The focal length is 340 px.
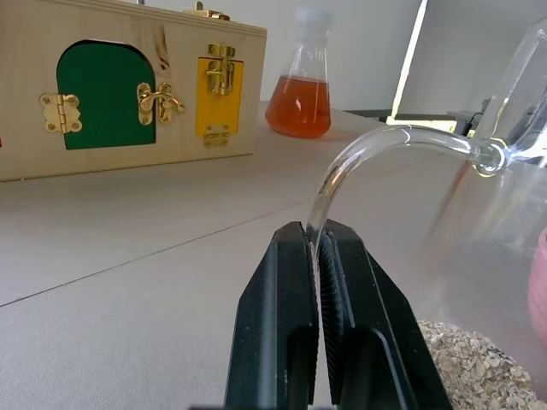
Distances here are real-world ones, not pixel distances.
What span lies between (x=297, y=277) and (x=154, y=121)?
246mm

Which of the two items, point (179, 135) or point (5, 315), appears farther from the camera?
point (179, 135)

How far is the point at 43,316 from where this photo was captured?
138 mm

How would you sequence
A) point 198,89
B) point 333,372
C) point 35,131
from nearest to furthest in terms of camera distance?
point 333,372 < point 35,131 < point 198,89

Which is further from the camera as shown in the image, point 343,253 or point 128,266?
point 128,266

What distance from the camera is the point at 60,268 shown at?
0.165m

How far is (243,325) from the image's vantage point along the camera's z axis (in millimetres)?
63

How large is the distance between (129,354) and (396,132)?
0.404ft

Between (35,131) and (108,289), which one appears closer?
(108,289)

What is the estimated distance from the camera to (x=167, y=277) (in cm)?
17.1

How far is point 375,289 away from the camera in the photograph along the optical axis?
6.6cm

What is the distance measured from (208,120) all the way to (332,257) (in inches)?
10.31

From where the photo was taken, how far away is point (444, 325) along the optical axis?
5.98 inches

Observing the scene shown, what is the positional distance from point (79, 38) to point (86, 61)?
15 mm

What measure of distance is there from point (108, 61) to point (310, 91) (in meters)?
0.270

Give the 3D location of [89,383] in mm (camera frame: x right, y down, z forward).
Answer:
(-64, 62, 115)

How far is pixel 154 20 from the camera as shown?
0.782 ft

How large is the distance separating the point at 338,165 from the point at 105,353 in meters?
0.113

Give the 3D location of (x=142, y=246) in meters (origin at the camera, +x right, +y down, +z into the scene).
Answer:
(-0.075, 0.023, 0.191)

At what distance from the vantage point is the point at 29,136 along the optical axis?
22.3 centimetres

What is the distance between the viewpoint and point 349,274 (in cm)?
6.8

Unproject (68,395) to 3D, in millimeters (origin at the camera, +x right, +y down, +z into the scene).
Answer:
(-68, 63, 110)

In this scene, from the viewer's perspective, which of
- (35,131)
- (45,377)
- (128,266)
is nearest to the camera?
(45,377)
